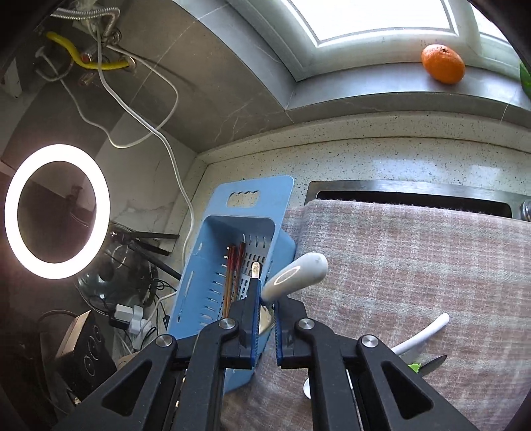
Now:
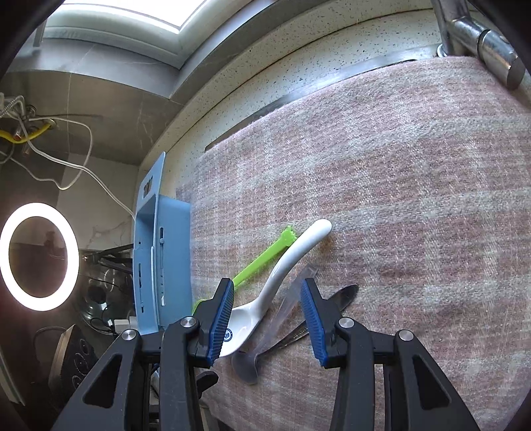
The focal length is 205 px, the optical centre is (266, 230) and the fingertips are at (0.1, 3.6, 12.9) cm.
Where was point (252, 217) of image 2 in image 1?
[388, 292]
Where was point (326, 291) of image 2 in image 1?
[429, 357]
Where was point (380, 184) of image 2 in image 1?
[478, 300]
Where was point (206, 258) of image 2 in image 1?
[317, 307]
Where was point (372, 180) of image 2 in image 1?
[475, 297]
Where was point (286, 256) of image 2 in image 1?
[423, 333]
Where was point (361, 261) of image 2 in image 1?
[454, 342]
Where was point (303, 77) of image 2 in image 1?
[432, 173]
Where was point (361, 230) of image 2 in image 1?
[461, 324]
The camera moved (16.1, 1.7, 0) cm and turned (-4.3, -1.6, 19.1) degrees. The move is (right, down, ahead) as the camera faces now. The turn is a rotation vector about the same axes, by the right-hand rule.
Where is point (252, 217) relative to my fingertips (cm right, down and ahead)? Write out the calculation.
Same point in image 1: (388, 292)
Lens distortion: too large to triangulate
Depth by eye ≈ 18.4 cm
Right of the camera = (x - centre x) * depth / focal length = (252 - 266) * 18.4 / 205 = -1.3 cm
Down from the camera = (y - centre y) * depth / focal length = (217 - 230) * 18.4 / 205 = -1.2 cm
Offset = (right, down, depth) - fingertips = (-1.3, -1.2, 18.4) - (0.1, 3.6, 12.9) = (-1.4, -4.8, 5.5) cm
Between the fingers? no
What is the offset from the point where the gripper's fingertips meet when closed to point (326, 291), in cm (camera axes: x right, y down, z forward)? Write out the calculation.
Same point in image 1: (429, 357)
Lens distortion: too large to triangulate
Depth by eye ≈ 13.1 cm
Right of the camera ≈ 4.1 cm
Down from the camera ≈ 4.1 cm
Offset = (right, down, depth) - fingertips = (4.1, 4.1, 13.1) - (0.1, 3.6, 12.9) = (4.0, 0.5, 0.2) cm
Between the fingers? maybe
